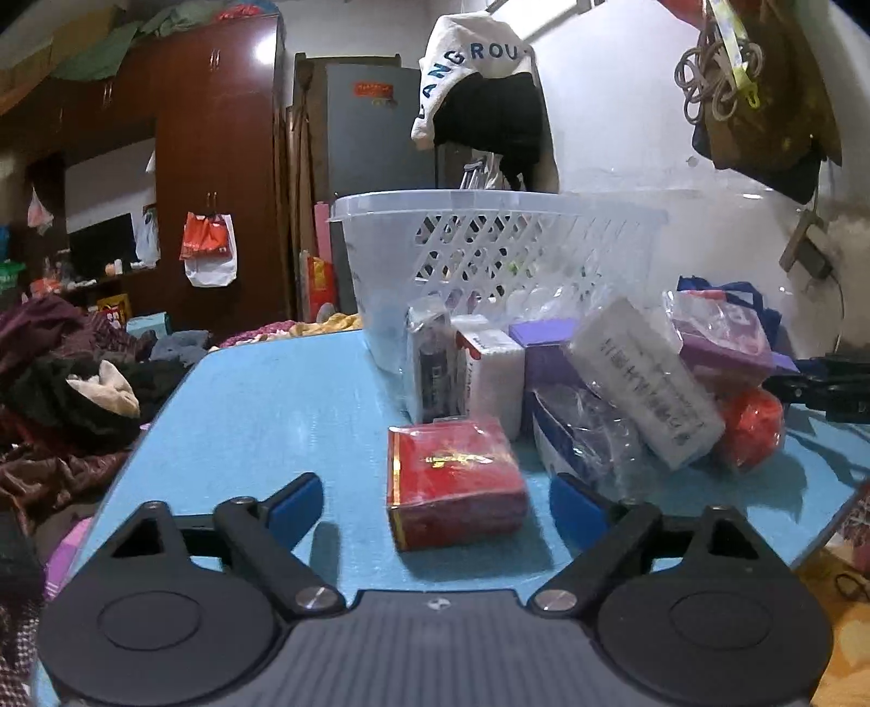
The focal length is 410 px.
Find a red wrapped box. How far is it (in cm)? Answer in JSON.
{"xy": [454, 482], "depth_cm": 13.5}
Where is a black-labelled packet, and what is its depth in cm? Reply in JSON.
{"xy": [433, 359], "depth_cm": 20.4}
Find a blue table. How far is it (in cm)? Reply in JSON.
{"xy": [261, 414], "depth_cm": 24.9}
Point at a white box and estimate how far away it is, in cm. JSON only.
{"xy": [647, 381], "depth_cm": 15.0}
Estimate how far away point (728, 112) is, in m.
0.390
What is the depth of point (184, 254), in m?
1.970
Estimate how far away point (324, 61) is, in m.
2.150
